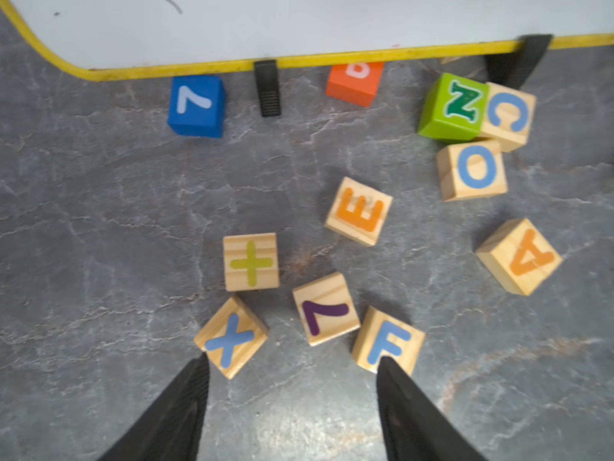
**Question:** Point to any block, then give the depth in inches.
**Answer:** (520, 256), 5.8 inches

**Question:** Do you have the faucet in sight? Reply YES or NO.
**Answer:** NO.

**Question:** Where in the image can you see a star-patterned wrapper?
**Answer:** No star-patterned wrapper visible.

